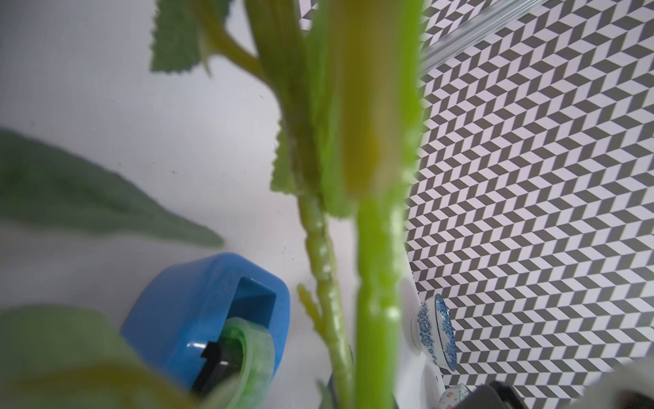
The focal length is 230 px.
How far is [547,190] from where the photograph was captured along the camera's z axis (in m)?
0.469

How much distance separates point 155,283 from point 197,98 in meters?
0.135

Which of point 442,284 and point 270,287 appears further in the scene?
point 442,284

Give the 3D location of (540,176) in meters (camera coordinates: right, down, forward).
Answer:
(0.430, -0.061, 0.472)

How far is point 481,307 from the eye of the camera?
54.5 cm

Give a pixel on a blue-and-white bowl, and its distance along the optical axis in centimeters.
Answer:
(433,333), 43.1 centimeters

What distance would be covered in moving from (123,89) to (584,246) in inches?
27.92

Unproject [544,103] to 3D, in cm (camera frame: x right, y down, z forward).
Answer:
(42.6, -19.6, 45.9)

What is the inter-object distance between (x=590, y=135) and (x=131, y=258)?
68.7 cm

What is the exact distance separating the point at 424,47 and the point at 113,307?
2.157 ft

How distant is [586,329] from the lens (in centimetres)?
45.6

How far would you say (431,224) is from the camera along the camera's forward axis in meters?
0.590

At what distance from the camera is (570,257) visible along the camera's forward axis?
45.9cm

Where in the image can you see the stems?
(374, 283)

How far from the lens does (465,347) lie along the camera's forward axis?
1.891ft

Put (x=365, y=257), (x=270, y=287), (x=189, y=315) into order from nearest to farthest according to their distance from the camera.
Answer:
(x=365, y=257) < (x=189, y=315) < (x=270, y=287)

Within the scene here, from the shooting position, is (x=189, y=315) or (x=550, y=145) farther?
(x=550, y=145)

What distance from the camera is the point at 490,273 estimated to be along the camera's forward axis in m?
0.528

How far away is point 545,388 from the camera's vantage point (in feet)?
1.645
